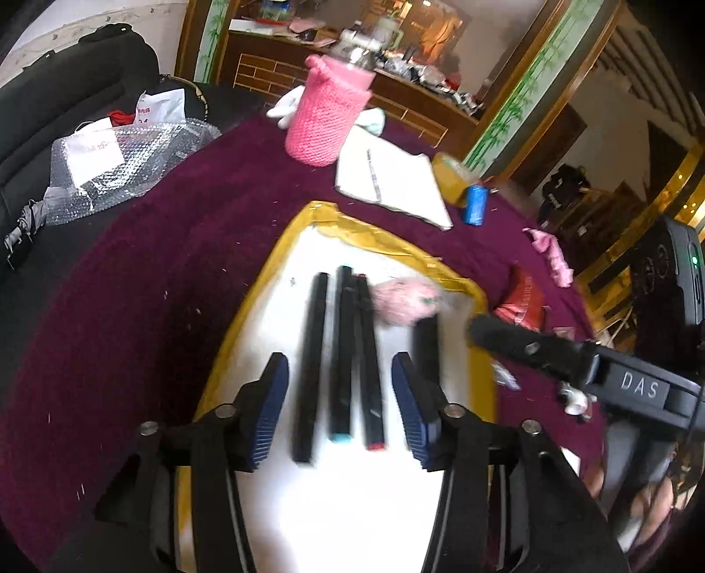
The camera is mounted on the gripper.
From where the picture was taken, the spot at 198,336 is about 6.6 inches away.
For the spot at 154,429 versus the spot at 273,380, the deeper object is the spot at 273,380.
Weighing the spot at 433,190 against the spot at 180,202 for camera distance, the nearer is the spot at 180,202.
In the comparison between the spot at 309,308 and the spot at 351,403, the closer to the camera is the spot at 351,403.
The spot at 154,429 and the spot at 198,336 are 4.5 inches apart.
